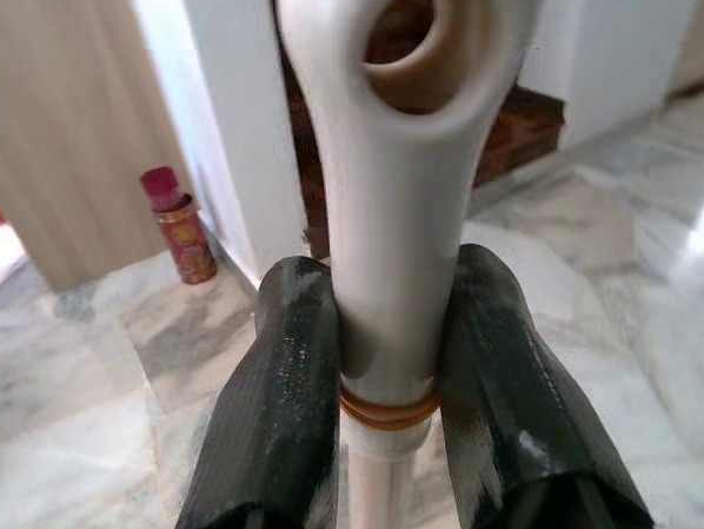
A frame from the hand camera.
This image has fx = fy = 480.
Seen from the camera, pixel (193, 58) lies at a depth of 84.3 centimetres.
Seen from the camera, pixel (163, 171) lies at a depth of 116.6 centimetres.
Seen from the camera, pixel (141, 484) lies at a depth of 88.6 centimetres.
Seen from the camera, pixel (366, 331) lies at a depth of 8.0 centimetres.
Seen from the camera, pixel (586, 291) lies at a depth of 114.9 centimetres.
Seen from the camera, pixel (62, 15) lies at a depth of 102.1 centimetres.
